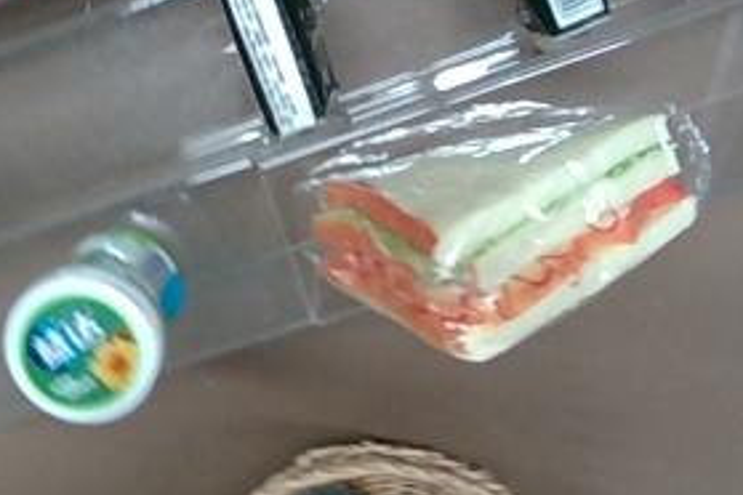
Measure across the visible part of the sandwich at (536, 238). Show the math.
Physical size ~ 14.8 cm
Opposite edges: (335, 285), (698, 201)
Size in the image = sqrt((698 - 335)**2 + (285 - 201)**2) = 373 px
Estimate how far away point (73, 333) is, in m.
0.364
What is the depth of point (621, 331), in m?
0.585
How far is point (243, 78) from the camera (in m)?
0.570
